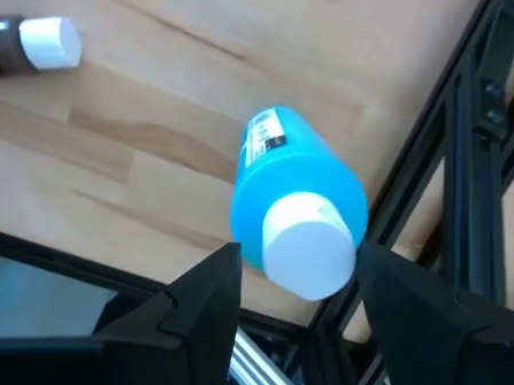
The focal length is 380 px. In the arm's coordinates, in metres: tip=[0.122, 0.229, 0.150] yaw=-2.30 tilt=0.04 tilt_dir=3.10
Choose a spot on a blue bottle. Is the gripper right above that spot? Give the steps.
Blue bottle: at (299, 203)
Where the gripper would land: (309, 260)
Gap right in the picture ≈ -0.003 m
Gap up in the picture ≈ 0.014 m
Picture right, in the arm's axes = (cos(yaw), sin(yaw)) = (cos(-2.30), sin(-2.30)) = (-0.666, -0.746)
Picture up, in the arm's axes = (-sin(yaw), cos(yaw)) = (0.746, -0.666)
Move = gap right · picture right + gap up · picture up = -0.003 · (-0.666, -0.746) + 0.014 · (0.746, -0.666) = (0.012, -0.007) m
New position = tip + move = (0.122, 0.229) + (0.012, -0.007) = (0.134, 0.222) m
Length of the move = √(0.012² + (-0.007)²) = 0.014 m
Lined up (within 0.02 m)? 0.014 < 0.02, so yes
